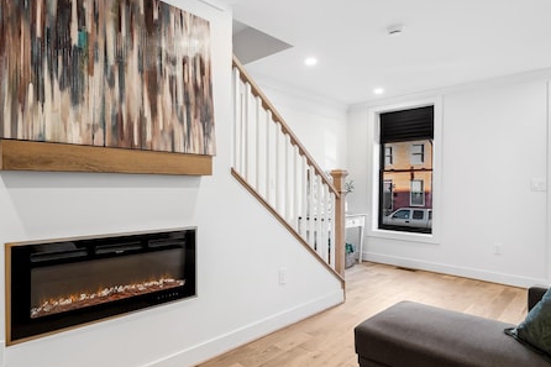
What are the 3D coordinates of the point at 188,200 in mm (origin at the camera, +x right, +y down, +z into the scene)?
(-594, 118, 2294)

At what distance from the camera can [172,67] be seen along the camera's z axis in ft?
7.05

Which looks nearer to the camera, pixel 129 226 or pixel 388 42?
pixel 129 226

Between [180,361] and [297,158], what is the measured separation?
207 centimetres

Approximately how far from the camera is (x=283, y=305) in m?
3.05

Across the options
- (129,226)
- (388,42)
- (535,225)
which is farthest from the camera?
(535,225)

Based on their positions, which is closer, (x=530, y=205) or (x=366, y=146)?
(x=530, y=205)

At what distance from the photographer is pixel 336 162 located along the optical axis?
5.87m

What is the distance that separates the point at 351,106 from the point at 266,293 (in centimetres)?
409

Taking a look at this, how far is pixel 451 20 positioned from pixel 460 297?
2.84m

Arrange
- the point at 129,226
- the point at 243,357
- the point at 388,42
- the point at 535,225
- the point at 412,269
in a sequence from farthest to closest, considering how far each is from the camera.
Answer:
the point at 412,269
the point at 535,225
the point at 388,42
the point at 243,357
the point at 129,226

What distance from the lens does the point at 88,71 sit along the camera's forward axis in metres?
1.72

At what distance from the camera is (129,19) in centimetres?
192

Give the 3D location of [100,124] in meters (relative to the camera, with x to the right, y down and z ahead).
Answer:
(-0.94, -0.32, 1.76)

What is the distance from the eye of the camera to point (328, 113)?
18.6 ft

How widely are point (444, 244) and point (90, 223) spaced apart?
4810 millimetres

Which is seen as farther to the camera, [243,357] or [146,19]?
[243,357]

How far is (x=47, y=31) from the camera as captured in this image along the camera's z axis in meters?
1.59

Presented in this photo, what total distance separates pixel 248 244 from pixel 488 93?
3.96 metres

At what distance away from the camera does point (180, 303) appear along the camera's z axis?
2228 mm

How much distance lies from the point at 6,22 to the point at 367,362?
7.98 feet

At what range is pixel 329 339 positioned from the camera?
287 cm

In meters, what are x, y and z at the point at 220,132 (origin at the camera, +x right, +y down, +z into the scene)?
(-0.41, -0.37, 2.54)
